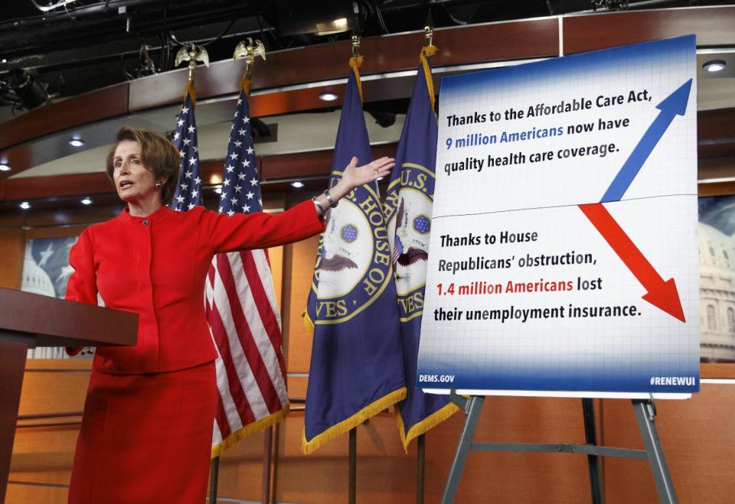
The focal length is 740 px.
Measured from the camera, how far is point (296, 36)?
414 cm

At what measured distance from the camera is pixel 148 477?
2006 mm

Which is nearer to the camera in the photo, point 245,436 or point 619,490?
point 245,436

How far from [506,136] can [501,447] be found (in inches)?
37.3

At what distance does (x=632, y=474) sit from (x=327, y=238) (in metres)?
2.15

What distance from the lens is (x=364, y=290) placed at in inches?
121

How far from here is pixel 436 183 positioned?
7.88ft

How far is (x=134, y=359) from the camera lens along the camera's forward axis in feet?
6.60

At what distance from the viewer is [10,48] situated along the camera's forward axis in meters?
4.28

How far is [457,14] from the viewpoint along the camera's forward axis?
4.56m

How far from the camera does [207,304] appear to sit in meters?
3.41

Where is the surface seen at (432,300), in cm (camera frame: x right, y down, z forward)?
(20, 15, 228)

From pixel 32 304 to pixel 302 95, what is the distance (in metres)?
2.36

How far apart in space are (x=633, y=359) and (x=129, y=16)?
3.29 metres

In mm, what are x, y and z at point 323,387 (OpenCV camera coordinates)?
(-183, 563, 3072)

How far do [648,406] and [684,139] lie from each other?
0.73 meters

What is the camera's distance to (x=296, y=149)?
526 centimetres

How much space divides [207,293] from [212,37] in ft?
7.49

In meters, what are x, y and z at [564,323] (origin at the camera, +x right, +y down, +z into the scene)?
(0.55, 0.20, 2.05)

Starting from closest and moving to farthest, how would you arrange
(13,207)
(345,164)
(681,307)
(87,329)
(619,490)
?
(87,329) → (681,307) → (345,164) → (619,490) → (13,207)

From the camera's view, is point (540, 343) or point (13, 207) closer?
point (540, 343)

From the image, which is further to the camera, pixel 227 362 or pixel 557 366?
pixel 227 362

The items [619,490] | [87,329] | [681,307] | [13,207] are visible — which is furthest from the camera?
[13,207]
